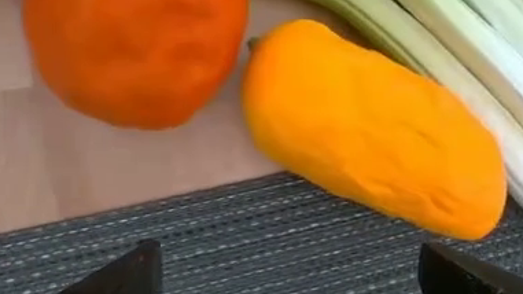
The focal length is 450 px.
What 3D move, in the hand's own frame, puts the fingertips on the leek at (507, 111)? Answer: Right: 0.096 metres / up: 0.017 metres / forward: 0.090 metres.
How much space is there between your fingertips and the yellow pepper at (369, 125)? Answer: 0.068 metres.
